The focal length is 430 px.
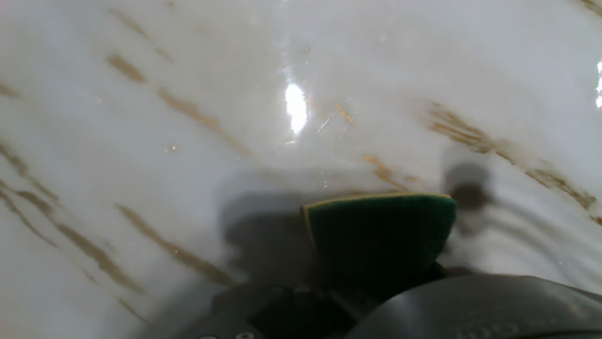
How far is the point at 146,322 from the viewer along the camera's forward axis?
0.213m

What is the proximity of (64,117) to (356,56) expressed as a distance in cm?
14.5

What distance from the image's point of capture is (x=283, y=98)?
8.39 inches

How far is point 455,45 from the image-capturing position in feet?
0.714

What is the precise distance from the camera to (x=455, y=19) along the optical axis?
0.217 m

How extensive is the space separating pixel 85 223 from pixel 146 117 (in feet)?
0.194

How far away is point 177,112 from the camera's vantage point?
21.0 centimetres

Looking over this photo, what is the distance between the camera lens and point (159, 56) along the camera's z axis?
0.685 feet

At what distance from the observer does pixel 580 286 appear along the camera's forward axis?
226 mm

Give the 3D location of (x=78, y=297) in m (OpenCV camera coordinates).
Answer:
(-0.108, 0.062, 0.210)

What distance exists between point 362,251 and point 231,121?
0.318 feet

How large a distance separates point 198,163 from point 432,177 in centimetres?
11.8

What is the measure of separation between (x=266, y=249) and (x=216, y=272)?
0.027 meters

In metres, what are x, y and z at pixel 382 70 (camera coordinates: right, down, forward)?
(0.041, -0.050, 0.216)

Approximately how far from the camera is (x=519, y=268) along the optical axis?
224mm

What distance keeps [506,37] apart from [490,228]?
0.099 m

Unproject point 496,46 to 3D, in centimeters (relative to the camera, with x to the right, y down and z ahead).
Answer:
(10.0, -6.3, 21.9)

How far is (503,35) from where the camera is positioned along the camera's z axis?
219mm
